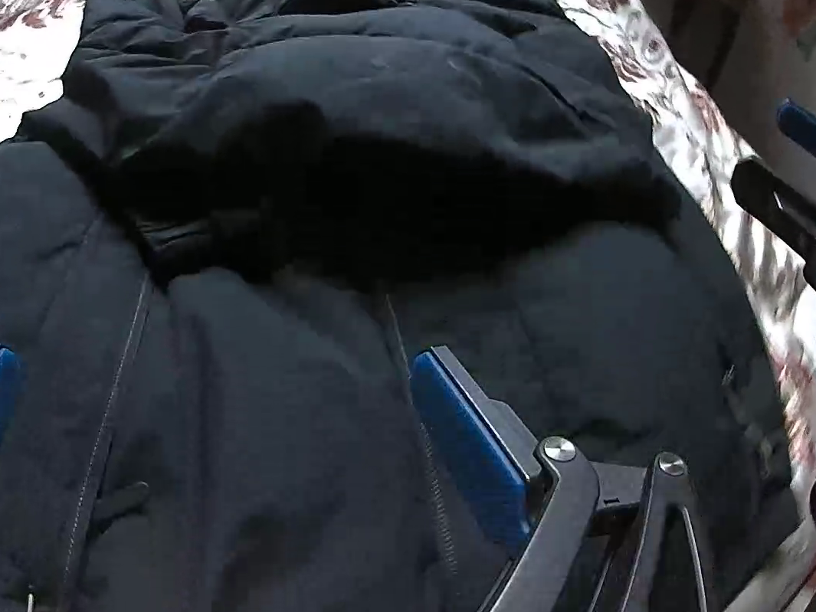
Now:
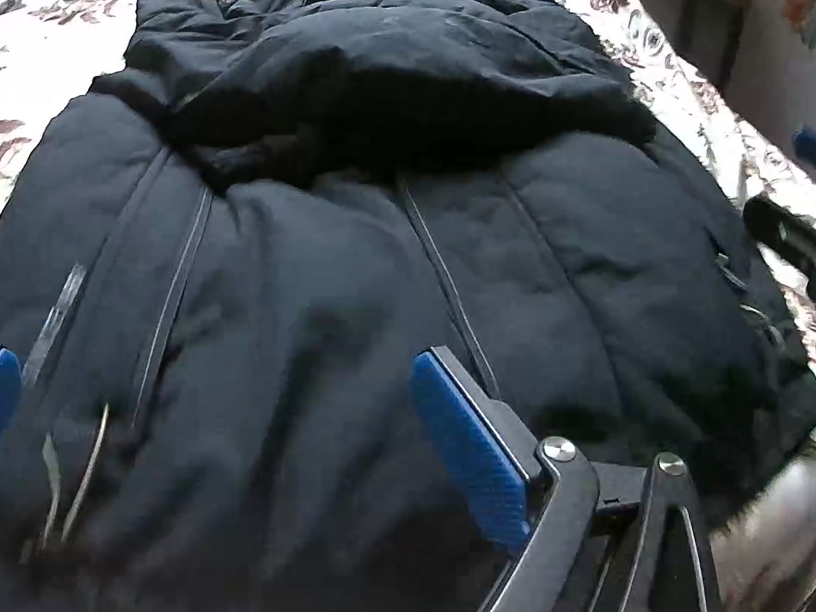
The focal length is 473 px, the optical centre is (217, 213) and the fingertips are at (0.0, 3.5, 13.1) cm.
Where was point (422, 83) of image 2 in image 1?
[416, 157]
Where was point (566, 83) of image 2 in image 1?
[588, 159]
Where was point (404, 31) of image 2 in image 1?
[397, 78]
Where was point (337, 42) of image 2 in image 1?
[312, 94]
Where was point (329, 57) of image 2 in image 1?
[300, 117]
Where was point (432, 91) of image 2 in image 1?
[427, 167]
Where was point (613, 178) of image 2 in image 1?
[627, 286]
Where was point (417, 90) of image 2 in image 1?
[408, 164]
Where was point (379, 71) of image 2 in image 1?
[364, 140]
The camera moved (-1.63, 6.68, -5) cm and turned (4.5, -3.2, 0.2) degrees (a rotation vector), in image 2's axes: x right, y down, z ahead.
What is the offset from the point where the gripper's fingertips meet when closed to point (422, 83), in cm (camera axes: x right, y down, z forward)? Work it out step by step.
In image 1: (416, 157)
Lens distortion: too large to triangulate
Depth by eye ≈ 25.5 cm
Right of the camera ≈ 12.2 cm
Down from the camera ≈ -7.7 cm
From the fingertips = (right, down, depth) - fingertips = (12.2, -7.7, 25.5) - (0.0, 3.5, 13.1) = (12.2, -11.2, 12.4) cm
If I closed now, would that point be between the fingertips? no
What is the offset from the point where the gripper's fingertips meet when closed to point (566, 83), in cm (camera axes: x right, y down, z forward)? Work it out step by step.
In image 1: (588, 159)
Lens distortion: too large to triangulate
Depth by eye ≈ 22.9 cm
Right of the camera ≈ 22.0 cm
Down from the camera ≈ -8.2 cm
From the fingertips = (right, down, depth) - fingertips = (22.0, -8.2, 22.9) - (0.0, 3.5, 13.1) = (22.0, -11.7, 9.8) cm
If I closed now, would that point be between the fingertips? no
